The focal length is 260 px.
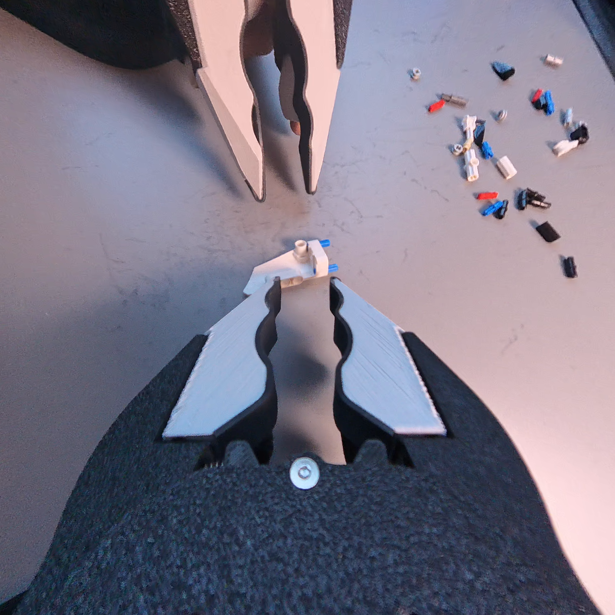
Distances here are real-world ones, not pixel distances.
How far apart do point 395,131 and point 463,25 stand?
0.164 metres

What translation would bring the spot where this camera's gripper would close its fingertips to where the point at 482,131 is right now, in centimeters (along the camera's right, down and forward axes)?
(14.4, -13.1, 6.1)

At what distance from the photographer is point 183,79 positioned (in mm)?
200

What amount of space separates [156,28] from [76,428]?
0.276 meters

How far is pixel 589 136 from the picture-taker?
235 millimetres

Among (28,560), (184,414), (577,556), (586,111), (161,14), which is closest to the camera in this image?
(184,414)

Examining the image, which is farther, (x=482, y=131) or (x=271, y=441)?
(x=482, y=131)

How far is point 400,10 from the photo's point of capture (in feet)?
0.823

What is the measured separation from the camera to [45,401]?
13.7 centimetres

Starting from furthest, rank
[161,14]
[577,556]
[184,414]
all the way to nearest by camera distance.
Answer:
[161,14], [577,556], [184,414]

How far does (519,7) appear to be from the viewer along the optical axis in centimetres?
27.4

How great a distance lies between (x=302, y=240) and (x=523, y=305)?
0.535ft

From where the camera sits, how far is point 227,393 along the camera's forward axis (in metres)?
0.072

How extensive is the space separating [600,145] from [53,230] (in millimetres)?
441

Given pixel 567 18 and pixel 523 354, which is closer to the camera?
pixel 523 354

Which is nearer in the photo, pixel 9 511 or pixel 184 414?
pixel 184 414

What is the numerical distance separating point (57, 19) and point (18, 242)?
0.559 ft

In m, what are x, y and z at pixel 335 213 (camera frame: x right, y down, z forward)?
(0.020, -0.067, 0.186)

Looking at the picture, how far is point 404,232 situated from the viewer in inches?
7.41

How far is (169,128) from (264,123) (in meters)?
0.069

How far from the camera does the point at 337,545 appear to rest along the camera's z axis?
0.043m

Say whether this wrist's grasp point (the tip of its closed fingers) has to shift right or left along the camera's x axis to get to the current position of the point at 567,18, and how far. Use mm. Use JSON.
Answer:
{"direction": "right", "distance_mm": 281}

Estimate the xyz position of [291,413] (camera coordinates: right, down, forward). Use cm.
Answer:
(-0.9, 6.1, 14.9)

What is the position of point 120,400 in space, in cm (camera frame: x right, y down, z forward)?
(-10.2, 5.1, 14.1)

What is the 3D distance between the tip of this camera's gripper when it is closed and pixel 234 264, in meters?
0.052

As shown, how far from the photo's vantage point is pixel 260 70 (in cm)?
21.1

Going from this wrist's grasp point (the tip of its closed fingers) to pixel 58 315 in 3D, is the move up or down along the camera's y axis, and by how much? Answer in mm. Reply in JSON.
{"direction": "down", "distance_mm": 19}
